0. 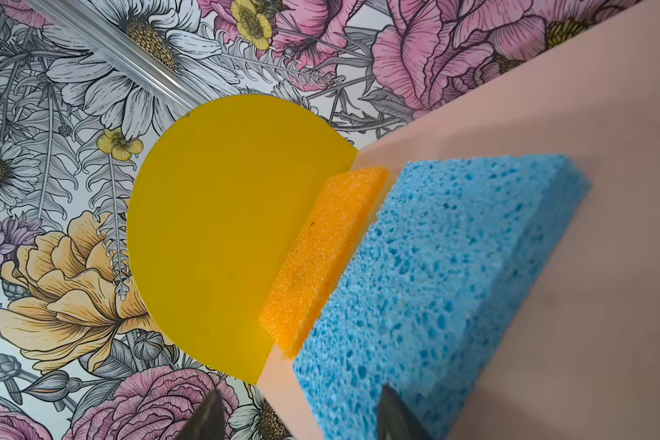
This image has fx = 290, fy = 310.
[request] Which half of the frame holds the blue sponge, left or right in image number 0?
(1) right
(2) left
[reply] (1) right
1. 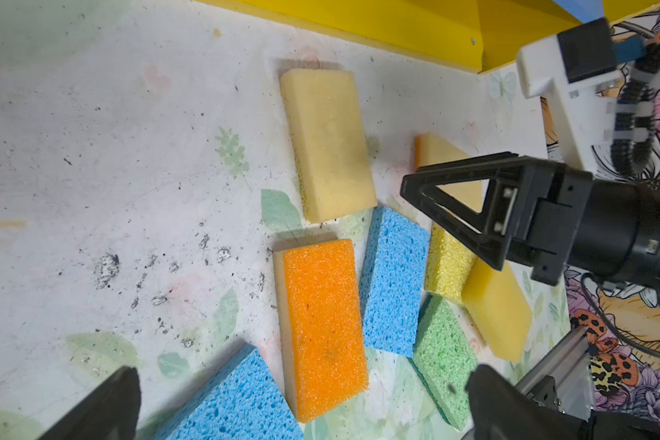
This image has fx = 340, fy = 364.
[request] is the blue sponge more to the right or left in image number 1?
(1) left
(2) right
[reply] (1) left
